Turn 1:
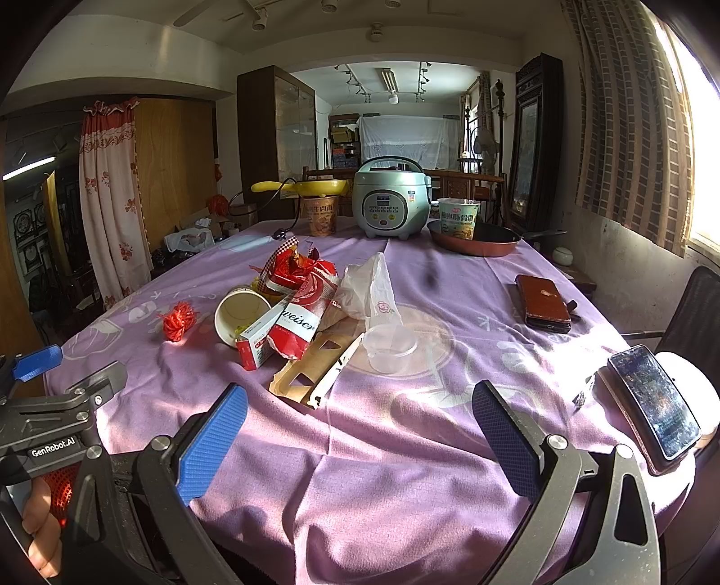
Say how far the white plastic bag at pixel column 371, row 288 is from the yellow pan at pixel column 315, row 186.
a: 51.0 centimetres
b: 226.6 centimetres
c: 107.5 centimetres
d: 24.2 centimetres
a
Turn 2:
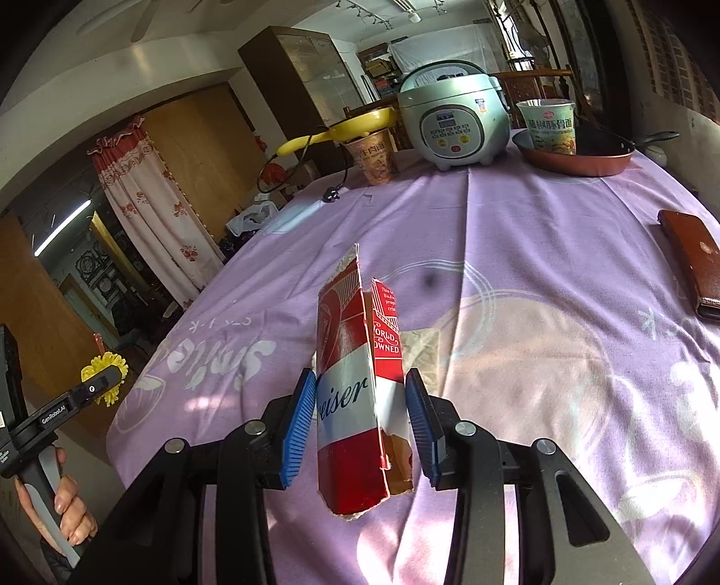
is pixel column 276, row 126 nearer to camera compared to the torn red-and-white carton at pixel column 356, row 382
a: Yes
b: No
b
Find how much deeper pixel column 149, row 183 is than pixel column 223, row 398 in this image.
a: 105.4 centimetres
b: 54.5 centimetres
a
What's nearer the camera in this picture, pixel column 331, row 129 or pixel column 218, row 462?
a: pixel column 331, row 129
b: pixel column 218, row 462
b
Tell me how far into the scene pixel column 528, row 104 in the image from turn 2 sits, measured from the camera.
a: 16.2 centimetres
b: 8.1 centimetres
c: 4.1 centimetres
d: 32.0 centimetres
d
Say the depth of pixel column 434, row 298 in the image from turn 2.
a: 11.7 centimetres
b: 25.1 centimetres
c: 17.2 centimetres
b
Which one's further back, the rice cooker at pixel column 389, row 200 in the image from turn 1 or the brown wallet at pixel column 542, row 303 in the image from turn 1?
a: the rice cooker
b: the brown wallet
a
